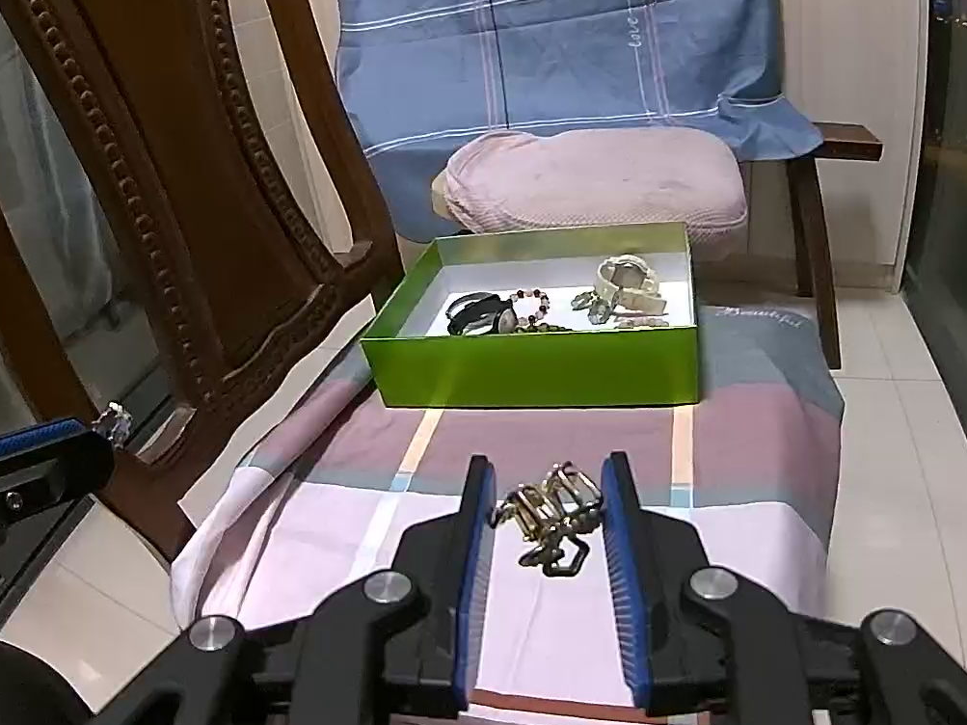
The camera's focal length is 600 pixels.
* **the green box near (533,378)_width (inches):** 12.0
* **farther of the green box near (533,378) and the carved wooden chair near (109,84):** green box
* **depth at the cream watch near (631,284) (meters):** 0.607
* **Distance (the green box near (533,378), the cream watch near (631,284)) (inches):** 7.4
